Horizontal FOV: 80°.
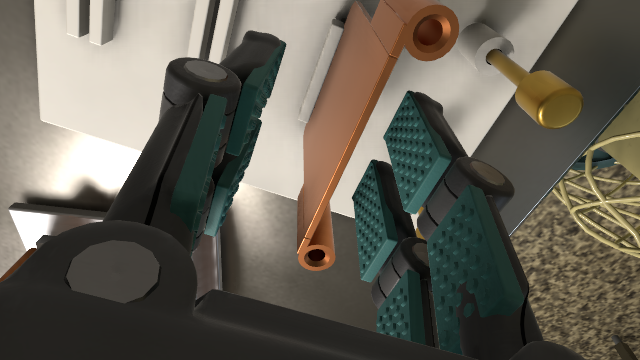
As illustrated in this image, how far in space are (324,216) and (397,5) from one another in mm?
87

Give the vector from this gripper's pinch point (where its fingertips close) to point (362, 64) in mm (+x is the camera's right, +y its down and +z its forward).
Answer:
(14, -30, 3)

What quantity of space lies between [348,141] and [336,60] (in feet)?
0.228

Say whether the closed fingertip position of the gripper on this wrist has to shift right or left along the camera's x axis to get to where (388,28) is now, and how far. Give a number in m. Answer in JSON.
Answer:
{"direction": "right", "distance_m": 0.020}

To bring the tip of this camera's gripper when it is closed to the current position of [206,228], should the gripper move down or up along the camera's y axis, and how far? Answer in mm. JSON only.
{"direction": "down", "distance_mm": 24}

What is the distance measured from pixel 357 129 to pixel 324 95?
0.223 ft

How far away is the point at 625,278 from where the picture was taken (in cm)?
151.9

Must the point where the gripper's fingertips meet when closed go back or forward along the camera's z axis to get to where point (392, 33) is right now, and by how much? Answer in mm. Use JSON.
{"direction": "back", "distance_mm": 20}

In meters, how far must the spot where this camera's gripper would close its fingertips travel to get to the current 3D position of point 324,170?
0.016

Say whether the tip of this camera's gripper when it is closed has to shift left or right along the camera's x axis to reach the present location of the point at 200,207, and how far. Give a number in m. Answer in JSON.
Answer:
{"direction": "left", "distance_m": 0.018}

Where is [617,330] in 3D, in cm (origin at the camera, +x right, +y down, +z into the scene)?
(132.7, 67.2, 170.1)

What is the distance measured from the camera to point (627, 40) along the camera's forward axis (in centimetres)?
19.2

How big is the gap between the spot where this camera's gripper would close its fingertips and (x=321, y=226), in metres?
0.041

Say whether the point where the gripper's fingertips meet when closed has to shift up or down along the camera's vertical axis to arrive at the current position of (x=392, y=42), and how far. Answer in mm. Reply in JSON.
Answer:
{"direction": "up", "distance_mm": 29}

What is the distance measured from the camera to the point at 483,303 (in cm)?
6.4

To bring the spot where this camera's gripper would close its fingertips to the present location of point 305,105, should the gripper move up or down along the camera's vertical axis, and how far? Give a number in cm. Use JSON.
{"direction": "up", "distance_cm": 2.8}

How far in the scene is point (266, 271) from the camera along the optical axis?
0.294 m

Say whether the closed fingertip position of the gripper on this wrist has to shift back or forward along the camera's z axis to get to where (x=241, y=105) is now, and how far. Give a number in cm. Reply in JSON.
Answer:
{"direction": "back", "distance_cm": 3.8}

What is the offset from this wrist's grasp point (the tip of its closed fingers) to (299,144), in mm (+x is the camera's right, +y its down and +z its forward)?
(-12, -11, 91)

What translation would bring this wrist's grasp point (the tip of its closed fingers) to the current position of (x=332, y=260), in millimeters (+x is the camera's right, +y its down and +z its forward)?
(5, 42, 25)
